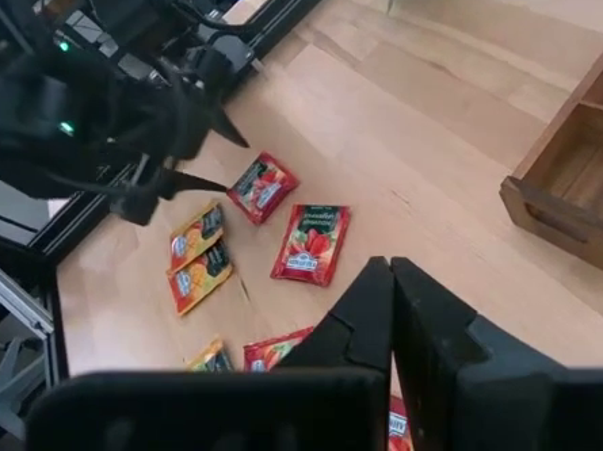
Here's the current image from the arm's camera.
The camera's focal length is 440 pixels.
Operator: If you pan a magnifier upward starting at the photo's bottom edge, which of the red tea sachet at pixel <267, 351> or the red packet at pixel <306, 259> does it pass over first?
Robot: The red tea sachet
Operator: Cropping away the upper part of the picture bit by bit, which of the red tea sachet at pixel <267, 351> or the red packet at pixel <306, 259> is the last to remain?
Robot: The red tea sachet
